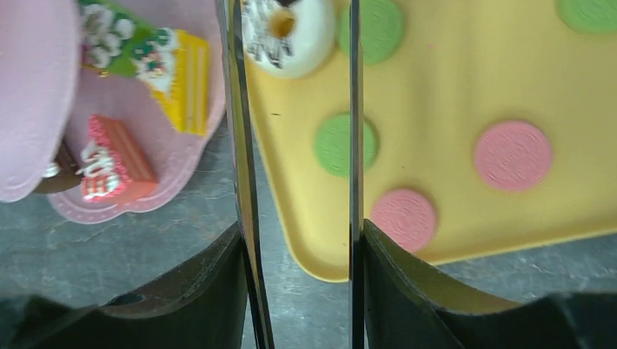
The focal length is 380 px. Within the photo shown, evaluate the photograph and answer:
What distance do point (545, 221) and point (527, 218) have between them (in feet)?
0.035

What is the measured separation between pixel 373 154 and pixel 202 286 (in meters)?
0.194

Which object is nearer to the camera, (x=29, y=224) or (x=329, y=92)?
(x=329, y=92)

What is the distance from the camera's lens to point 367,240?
0.120 metres

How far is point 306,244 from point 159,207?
137mm

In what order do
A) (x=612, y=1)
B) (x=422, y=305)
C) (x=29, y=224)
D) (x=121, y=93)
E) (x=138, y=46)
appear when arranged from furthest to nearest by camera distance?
1. (x=29, y=224)
2. (x=121, y=93)
3. (x=138, y=46)
4. (x=612, y=1)
5. (x=422, y=305)

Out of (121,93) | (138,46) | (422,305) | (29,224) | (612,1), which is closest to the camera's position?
(422,305)

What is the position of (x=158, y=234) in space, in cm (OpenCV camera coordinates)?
(-13.2, 5.3, 32.8)

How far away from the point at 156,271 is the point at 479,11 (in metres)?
0.322

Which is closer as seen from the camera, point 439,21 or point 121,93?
point 439,21

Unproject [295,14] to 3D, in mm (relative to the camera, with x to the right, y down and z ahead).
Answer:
(-9, -103, 241)

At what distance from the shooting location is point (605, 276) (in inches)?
9.06

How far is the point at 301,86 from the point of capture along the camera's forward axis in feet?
0.897

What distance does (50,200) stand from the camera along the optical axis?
335 millimetres

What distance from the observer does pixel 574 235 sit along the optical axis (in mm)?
224

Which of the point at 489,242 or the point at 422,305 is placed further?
the point at 489,242

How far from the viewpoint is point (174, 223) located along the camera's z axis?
32.2 cm

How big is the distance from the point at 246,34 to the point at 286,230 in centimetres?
14.0

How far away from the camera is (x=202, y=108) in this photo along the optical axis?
0.922 ft

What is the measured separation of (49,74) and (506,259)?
0.297 metres

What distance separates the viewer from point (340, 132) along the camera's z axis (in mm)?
263

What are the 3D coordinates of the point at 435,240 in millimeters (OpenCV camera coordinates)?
(87, 45, 254)

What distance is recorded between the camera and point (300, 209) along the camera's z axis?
28.3cm
